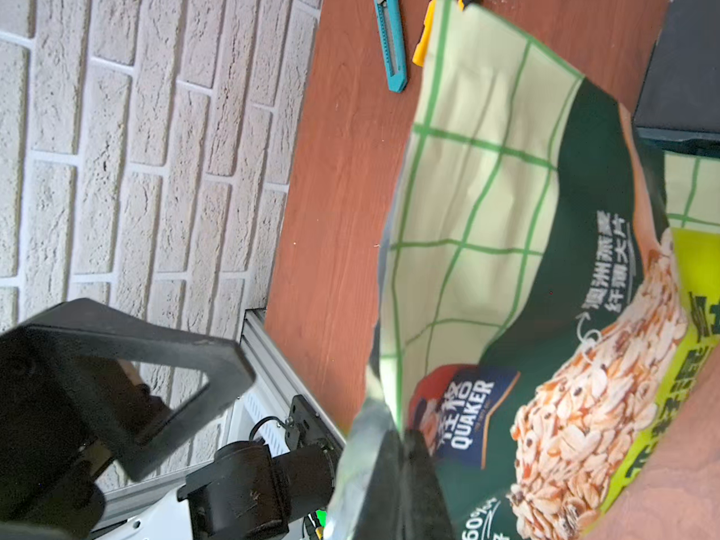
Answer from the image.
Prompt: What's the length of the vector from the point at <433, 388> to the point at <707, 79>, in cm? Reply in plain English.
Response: A string stretched from the point at <433, 388> to the point at <707, 79> would measure 19.4 cm.

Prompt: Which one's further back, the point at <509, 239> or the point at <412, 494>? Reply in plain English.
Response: Given the point at <509, 239> and the point at <412, 494>, the farther one from the lens is the point at <509, 239>.

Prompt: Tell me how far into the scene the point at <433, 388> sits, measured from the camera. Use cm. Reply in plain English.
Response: The camera is separated from the point at <433, 388> by 9.5 cm.

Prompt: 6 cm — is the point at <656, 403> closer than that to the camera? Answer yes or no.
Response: No.

